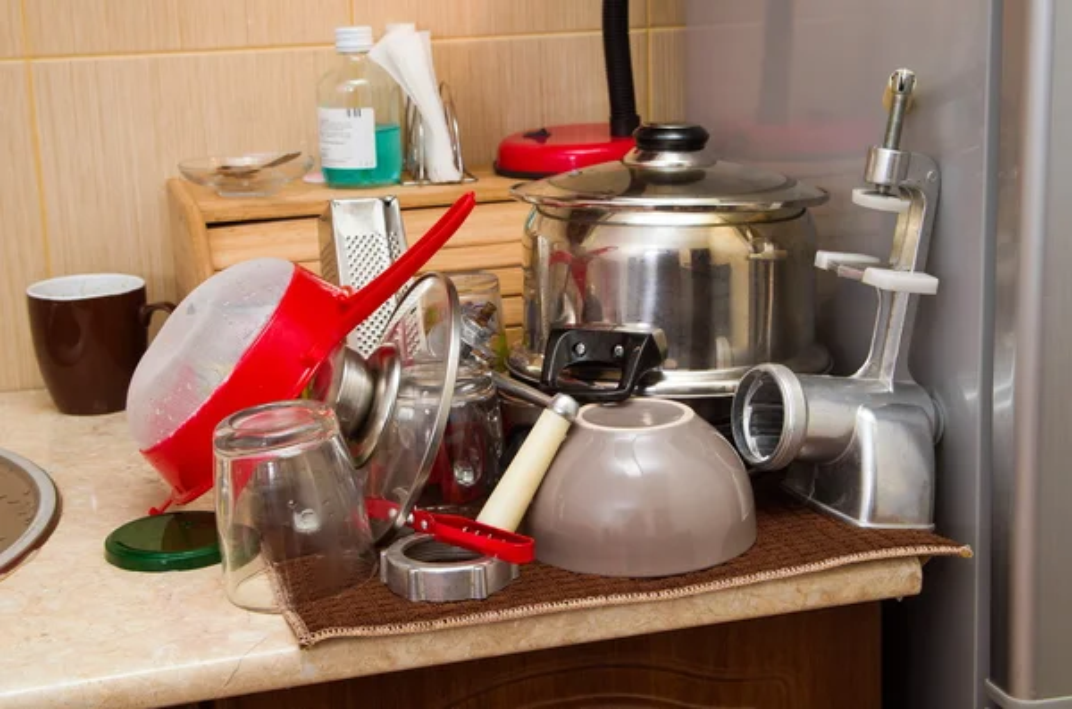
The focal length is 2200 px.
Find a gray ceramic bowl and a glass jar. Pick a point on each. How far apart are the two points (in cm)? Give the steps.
Gray ceramic bowl: at (642, 493), depth ≈ 134.7 cm
Glass jar: at (288, 508), depth ≈ 133.7 cm
Gap in the image plane ≈ 21.6 cm
Depth gap = 134.7 - 133.7 = 1.0 cm
Distance = √(gap in the image plane² + depth gap²) = √(21.6² + 1.0²) = 21.6 cm
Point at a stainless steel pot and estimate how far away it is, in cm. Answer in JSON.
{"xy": [674, 261], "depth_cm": 146.6}
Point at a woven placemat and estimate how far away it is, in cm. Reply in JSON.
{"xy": [572, 592], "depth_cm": 134.1}
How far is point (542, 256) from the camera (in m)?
1.53
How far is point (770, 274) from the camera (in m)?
1.49
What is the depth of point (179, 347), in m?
1.44
